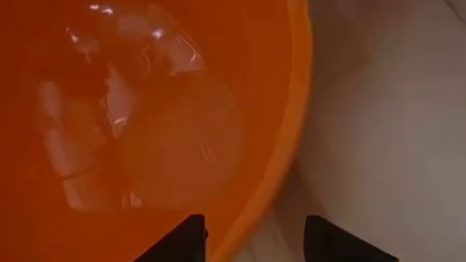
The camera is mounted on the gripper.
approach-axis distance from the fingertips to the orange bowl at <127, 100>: 15.7cm
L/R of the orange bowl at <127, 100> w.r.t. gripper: left
